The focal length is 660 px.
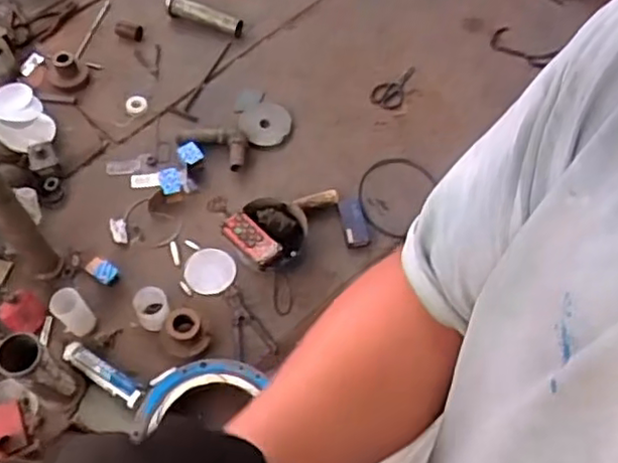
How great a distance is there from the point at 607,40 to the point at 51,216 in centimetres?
193.3

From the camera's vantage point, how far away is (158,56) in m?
2.472

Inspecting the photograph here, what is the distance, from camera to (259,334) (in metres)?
1.771

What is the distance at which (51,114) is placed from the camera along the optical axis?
228.0 centimetres

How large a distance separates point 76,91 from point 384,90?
43.22 inches

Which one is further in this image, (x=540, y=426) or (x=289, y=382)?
(x=289, y=382)

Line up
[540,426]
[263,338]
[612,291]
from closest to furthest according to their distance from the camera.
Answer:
[612,291] < [540,426] < [263,338]

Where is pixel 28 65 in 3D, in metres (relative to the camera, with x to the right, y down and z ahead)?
(-1.056, -0.625, 2.476)

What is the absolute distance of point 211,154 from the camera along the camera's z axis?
2.124 meters

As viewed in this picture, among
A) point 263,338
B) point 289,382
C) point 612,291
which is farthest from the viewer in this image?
point 263,338

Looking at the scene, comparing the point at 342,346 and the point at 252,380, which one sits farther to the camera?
the point at 252,380

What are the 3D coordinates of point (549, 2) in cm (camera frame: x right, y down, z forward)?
(89.4, -85.1, 244.6)

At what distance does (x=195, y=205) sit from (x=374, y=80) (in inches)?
31.36

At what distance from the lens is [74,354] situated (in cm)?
169.6

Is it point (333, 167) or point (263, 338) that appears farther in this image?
point (333, 167)

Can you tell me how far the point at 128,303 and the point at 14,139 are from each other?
747 mm

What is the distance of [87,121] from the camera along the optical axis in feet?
7.397

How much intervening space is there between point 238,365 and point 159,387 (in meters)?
0.198

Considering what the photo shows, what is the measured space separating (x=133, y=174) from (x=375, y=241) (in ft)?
2.654

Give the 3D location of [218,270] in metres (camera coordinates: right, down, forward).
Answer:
(-0.260, 0.111, 1.883)

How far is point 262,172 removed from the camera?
2.063 metres

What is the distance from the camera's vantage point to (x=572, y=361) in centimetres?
28.2

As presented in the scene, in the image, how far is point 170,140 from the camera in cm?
217.8
